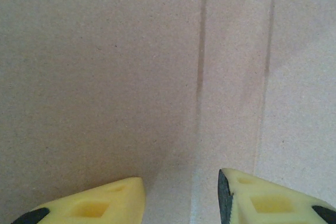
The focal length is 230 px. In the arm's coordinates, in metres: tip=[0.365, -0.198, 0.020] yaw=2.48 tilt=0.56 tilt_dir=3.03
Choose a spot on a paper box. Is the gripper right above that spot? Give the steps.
Paper box: at (98, 60)
Going straight down, the gripper lands at: (172, 174)
Offset right in the image ≈ -0.027 m
Offset up in the image ≈ 0.049 m
Image right, in the arm's axes = (cos(yaw), sin(yaw)) = (cos(2.48), sin(2.48)) = (-0.789, 0.614)
Image up, in the arm's axes = (-sin(yaw), cos(yaw)) = (-0.614, -0.789)
Move = offset right × image right + offset up × image up = -0.027 × (-0.789, 0.614) + 0.049 × (-0.614, -0.789) = (-0.009, -0.055) m
Target = tip + move = (0.365, -0.198) + (-0.009, -0.055) = (0.356, -0.253) m
Length of the move = √((-0.009)² + (-0.055)²) = 0.056 m
Lined up (within 0.02 m)? 0.056 ≥ 0.02, so no
